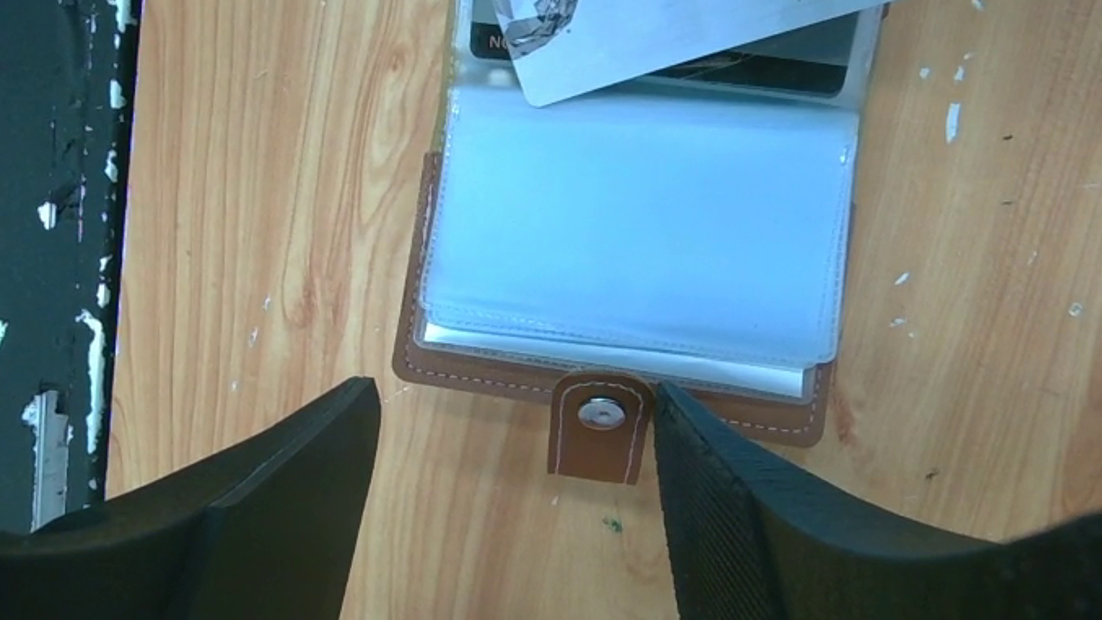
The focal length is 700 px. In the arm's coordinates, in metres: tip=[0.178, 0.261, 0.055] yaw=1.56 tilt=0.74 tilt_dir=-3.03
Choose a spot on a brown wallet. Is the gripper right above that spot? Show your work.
Brown wallet: at (596, 446)
Going straight down, the gripper lands at: (519, 376)
Offset right in the image ≈ 0.018 m
Offset up in the image ≈ -0.014 m
Image right, in the arm's axes = (cos(yaw), sin(yaw)) = (cos(1.56), sin(1.56)) = (0.011, 1.000)
Image up, in the arm's axes = (-sin(yaw), cos(yaw)) = (-1.000, 0.011)
Move = offset right × image right + offset up × image up = 0.018 × (0.011, 1.000) + (-0.014) × (-1.000, 0.011) = (0.014, 0.018) m
New position = tip + move = (0.178, 0.261) + (0.014, 0.018) = (0.192, 0.279) m
Length of the move = √(0.014² + 0.018²) = 0.023 m
Lined up (within 0.02 m)? 0.023 ≥ 0.02, so no
